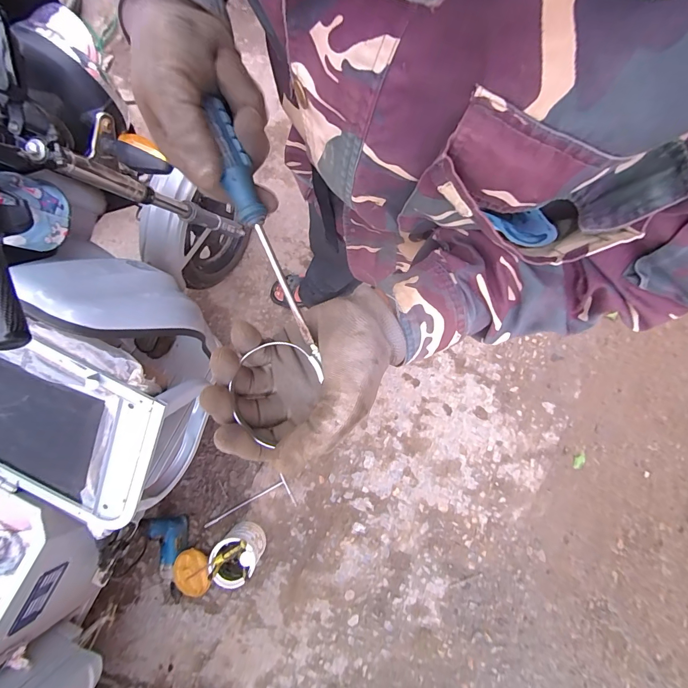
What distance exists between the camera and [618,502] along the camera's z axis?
1.184 meters

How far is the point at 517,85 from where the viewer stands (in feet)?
0.508

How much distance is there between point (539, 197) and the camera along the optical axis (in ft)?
0.641

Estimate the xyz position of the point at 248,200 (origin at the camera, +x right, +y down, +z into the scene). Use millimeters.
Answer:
(-68, -103, 259)

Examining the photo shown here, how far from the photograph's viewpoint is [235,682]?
1.059 m

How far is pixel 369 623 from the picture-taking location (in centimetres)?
110.0

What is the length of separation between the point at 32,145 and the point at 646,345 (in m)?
1.688

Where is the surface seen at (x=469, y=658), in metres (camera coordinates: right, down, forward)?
(0.372, 0.932, 1.075)

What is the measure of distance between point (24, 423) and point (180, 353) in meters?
0.411

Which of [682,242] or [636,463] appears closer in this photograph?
[682,242]

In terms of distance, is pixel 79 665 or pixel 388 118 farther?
pixel 79 665

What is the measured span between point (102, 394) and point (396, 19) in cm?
62.8

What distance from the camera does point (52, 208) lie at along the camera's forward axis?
53.5 cm

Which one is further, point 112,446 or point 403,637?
point 403,637

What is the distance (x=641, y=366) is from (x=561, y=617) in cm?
85.9

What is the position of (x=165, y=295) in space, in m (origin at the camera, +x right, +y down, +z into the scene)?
(-0.325, -0.088, 0.662)

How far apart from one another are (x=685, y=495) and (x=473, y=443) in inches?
28.04

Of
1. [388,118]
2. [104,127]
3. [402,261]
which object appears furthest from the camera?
[104,127]

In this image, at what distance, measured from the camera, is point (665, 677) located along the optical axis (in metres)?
1.066

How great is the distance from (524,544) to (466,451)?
32.6 cm

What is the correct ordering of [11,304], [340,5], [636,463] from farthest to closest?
[636,463], [11,304], [340,5]

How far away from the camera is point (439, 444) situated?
47.91 inches

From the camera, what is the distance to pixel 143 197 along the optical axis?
2.307ft
